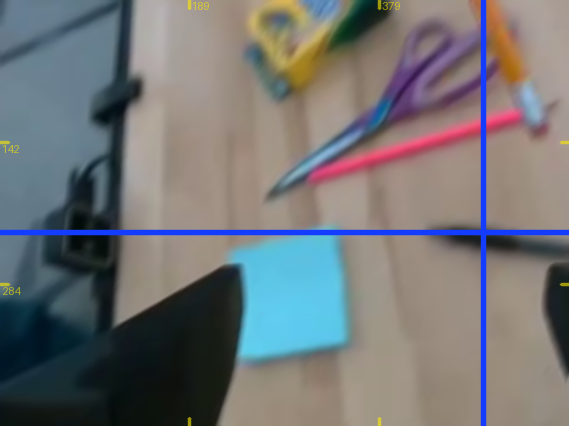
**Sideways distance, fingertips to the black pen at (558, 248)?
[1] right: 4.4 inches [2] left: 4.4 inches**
1

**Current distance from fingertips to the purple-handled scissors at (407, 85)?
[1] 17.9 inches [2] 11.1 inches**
2

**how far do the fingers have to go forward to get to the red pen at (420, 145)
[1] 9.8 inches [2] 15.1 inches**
1

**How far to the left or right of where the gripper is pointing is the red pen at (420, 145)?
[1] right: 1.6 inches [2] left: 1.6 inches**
1

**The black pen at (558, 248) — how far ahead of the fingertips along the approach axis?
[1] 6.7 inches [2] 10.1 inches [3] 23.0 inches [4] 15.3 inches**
1

